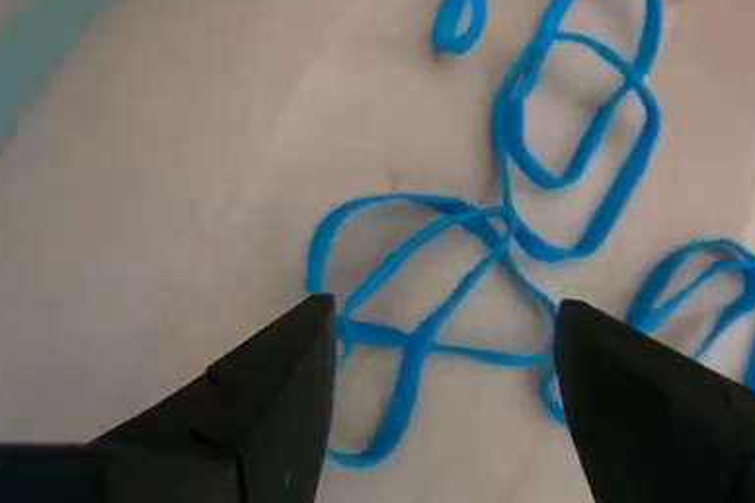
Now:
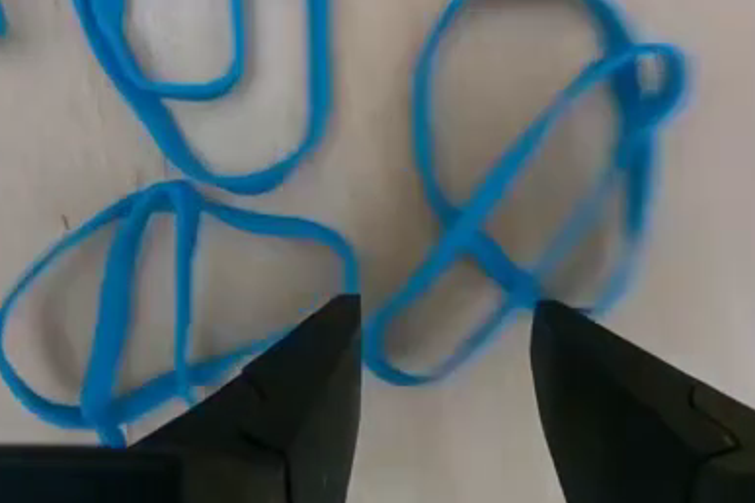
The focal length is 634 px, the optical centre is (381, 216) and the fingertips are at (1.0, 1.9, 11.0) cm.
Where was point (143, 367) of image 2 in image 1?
[395, 316]
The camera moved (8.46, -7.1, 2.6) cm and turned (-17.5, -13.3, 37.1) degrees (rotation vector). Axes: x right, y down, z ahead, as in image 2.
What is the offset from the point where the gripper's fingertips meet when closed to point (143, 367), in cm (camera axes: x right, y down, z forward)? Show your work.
Match in image 1: (395, 316)
Lens distortion: small
Without the rotation = (395, 316) rotated by (17.5, 13.3, -37.1) degrees = (535, 55)
Shift in x = 535 − 143 = 392 px
Pixels from centre = 535 − 381 = 154 px
Depth = (focal length × move right − pixels from centre × move ahead) ÷ shift = (634 × 8.46 − 154 × 2.6) ÷ 392 = (5363.64 − 400.4) ÷ 392 = 4963.24 ÷ 392 = 12.7 cm
Right of the camera = (x − centre x) × depth ÷ focal length = (143 − 381) × 12.7 ÷ 634 = -4.8 cm
Down from the camera = (y − centre y) × depth ÷ focal length = (367 − 216) × 12.7 ÷ 634 = 3.0 cm
Offset = (right, down, depth) − fingertips = (-4.8, 3.0, 12.7) − (1.0, 1.9, 11.0) = (-5.8, 1.1, 1.7) cm
Between the fingers? no
